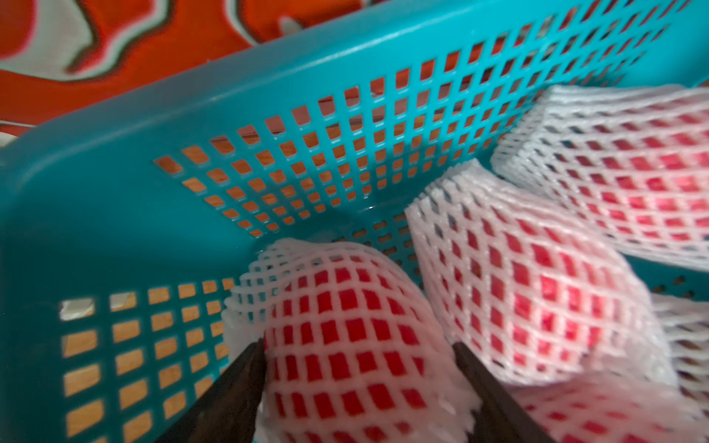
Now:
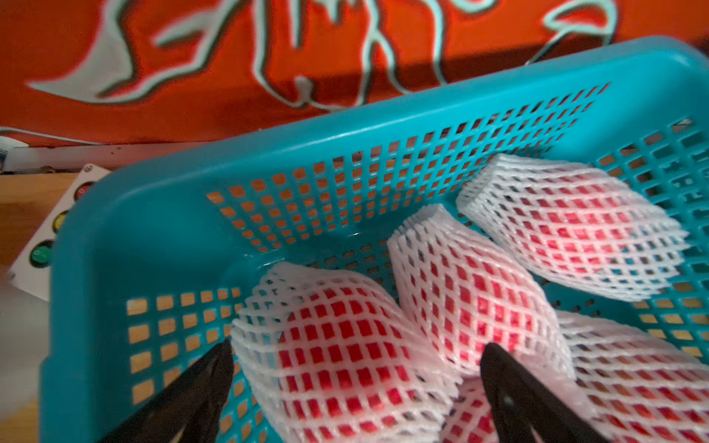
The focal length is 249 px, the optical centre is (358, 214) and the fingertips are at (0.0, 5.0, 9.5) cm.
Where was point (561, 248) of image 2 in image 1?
[652, 207]
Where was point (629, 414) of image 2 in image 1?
out of view
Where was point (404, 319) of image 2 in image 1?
[426, 313]
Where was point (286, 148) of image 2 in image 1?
[245, 84]
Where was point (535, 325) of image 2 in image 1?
[627, 315]
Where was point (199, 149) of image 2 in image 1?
[124, 96]
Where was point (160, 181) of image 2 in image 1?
[78, 143]
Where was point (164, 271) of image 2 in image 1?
[120, 263]
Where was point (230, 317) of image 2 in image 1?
[220, 313]
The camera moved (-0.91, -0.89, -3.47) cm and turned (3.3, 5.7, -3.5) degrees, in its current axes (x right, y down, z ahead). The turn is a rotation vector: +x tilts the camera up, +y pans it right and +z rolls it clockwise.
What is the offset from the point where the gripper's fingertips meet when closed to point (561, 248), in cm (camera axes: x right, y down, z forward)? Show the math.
Match in image 1: (652, 207)
Lens distortion: small
Without the rotation = (652, 207) rotated by (-3.3, -5.7, 3.5) degrees = (599, 237)
Shift in x = 599 − 561 = 38 px
Pixels from centre = 599 − 358 = 241 px
Depth = (focal length × move right − pixels from centre × move ahead) ÷ shift = (249 × (-0.91) − 241 × (-3.47)) ÷ 38 = (-226.59 − (-836.27)) ÷ 38 = 609.68 ÷ 38 = 16.0 cm
Right of the camera = (x − centre x) × depth ÷ focal length = (561 − 358) × 16.0 ÷ 249 = 13.0 cm
Down from the camera = (y − centre y) × depth ÷ focal length = (248 − 214) × 16.0 ÷ 249 = 2.2 cm
Offset = (right, down, depth) − fingertips = (13.0, 2.2, 16.0) − (0.0, 5.0, 9.5) = (13.0, -2.8, 6.5) cm
Would closing now pinch that exact spot? no
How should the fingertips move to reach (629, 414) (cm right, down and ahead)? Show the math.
Match in image 1: out of view, so can't triangulate
Depth ≈ 13.7 cm
Right of the camera ≈ 15.0 cm
Down from the camera ≈ 10.4 cm
Offset = (right, down, depth) − fingertips = (15.0, 10.4, 13.7) − (0.0, 5.0, 9.5) = (15.0, 5.4, 4.2) cm
Would closing now pinch that exact spot? no
